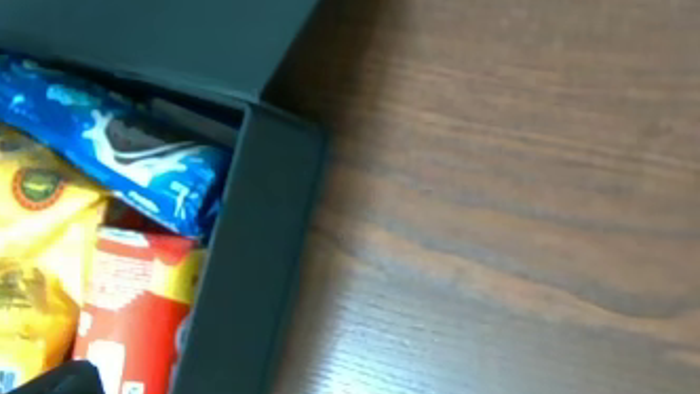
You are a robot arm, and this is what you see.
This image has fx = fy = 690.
<question>Between the surface at column 532, row 279 and the surface at column 24, row 17, how far is it in metres? Reply in plain English.</question>
<answer>They're about 0.284 m apart.</answer>
<question>Less than 0.6 m from the camera: is that where the surface at column 264, row 163 is?</question>
<answer>yes</answer>
<question>Find the distance between the surface at column 532, row 279 and the camera. I need it in metres. Reply in plain English.</question>
<answer>0.323 m, roughly.</answer>
<question>If I'm looking through this camera, how far away is the surface at column 456, row 148 in metres? Reply in plain English.</question>
<answer>Maybe 0.343 m.</answer>
